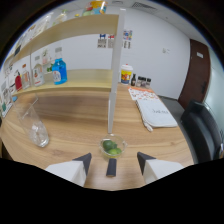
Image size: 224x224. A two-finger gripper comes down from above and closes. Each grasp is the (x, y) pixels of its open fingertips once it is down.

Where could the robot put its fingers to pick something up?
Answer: [[93, 150], [124, 162]]

